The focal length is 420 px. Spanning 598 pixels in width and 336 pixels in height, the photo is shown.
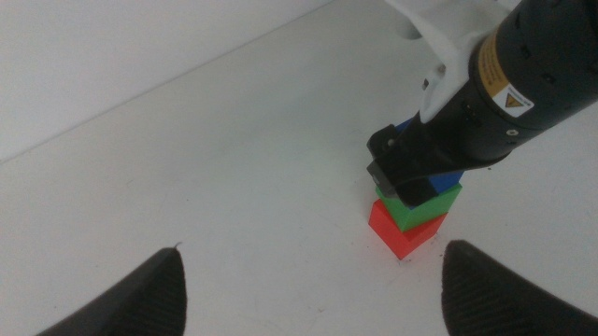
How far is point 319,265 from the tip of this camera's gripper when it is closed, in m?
0.334

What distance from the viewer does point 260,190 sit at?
0.504 m

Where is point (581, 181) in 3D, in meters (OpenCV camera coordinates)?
(0.317, 0.015, 0.476)

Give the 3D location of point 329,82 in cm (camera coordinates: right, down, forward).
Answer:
(4.3, -12.1, 59.6)

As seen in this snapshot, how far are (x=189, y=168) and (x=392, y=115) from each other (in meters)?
0.270

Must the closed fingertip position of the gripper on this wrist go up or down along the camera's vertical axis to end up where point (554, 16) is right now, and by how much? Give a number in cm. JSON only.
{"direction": "up", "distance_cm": 8.8}

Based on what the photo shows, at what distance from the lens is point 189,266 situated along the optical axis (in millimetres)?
453

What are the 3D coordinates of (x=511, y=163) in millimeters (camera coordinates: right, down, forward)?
(248, -5, 495)

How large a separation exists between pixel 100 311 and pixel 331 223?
0.396 m

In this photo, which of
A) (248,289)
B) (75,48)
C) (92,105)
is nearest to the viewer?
(248,289)

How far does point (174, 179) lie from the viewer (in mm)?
519

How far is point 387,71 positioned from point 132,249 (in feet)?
1.323

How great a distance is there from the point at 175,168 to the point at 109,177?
0.080 m

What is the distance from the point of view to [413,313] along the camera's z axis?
414 mm

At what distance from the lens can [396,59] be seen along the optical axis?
61.0cm

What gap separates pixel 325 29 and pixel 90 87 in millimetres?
346

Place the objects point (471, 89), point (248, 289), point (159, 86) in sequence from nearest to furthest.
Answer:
point (471, 89) → point (248, 289) → point (159, 86)

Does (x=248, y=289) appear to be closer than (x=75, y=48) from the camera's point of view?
Yes

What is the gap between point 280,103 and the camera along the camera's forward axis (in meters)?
0.584

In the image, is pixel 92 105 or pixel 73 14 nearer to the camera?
pixel 73 14

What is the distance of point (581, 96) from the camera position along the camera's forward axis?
0.176 m

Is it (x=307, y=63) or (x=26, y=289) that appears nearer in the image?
(x=26, y=289)

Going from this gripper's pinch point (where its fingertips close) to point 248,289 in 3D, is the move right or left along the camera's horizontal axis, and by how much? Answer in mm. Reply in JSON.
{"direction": "left", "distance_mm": 56}

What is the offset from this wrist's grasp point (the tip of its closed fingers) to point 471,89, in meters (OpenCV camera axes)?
(0.083, -0.071, 0.094)

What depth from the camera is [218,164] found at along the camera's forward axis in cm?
53.0

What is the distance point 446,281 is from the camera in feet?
0.381

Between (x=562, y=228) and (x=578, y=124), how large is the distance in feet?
0.477
